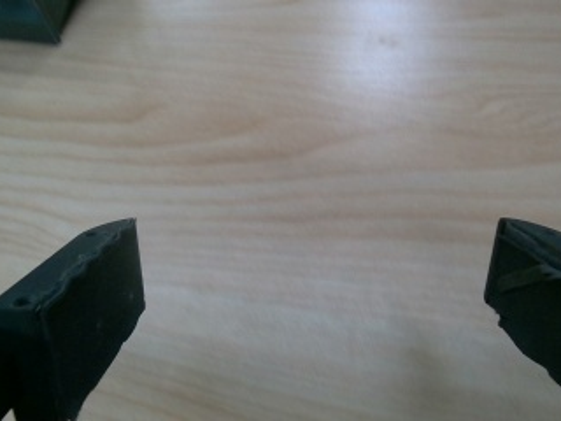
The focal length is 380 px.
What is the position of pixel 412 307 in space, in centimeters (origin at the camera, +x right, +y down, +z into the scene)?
(4.3, 3.2, 12.5)

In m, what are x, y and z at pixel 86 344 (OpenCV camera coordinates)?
(-0.035, 0.024, 0.068)

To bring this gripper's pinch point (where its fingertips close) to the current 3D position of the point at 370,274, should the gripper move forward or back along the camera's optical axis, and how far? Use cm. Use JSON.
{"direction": "forward", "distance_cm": 1.9}

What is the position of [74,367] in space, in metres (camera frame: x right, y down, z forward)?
(-0.035, 0.027, 0.064)

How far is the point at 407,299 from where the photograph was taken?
0.414 feet

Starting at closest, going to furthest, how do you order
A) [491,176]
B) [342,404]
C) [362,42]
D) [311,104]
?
1. [342,404]
2. [491,176]
3. [311,104]
4. [362,42]

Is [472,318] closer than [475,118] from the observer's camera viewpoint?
Yes

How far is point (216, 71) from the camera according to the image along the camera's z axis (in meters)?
0.192

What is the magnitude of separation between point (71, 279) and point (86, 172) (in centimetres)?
11.2

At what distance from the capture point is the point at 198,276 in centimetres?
13.4

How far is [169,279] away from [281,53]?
12.9 centimetres

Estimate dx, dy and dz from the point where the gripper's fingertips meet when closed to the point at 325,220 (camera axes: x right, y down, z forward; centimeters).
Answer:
(0.8, -0.3, 3.1)

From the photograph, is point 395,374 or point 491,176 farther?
point 491,176

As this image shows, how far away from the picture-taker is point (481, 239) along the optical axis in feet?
0.446

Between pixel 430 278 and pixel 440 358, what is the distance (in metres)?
0.026

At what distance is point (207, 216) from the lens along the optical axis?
147 millimetres

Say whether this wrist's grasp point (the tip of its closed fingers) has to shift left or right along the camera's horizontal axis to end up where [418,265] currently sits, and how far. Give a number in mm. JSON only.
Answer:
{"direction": "right", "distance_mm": 39}

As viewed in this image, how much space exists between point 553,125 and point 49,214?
8.39 inches

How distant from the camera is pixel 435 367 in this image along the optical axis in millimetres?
115

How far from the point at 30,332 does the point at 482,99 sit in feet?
0.615

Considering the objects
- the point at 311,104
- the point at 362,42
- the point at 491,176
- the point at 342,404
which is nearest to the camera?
the point at 342,404

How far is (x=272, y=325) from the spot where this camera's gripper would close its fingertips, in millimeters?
35

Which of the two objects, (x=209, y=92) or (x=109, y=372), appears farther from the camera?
(x=209, y=92)

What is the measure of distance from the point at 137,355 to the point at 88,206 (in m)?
0.065

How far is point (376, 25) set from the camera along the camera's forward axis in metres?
0.206

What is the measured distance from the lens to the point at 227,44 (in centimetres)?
20.4

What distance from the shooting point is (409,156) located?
6.19 inches
